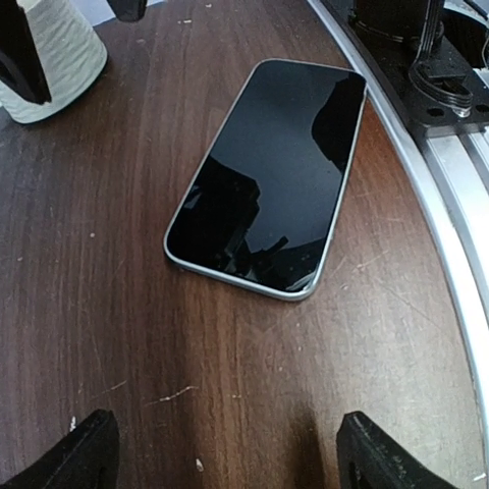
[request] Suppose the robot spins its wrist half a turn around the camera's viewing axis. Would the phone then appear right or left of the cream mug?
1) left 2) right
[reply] 1) left
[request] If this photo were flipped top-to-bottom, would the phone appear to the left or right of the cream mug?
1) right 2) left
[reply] 1) right
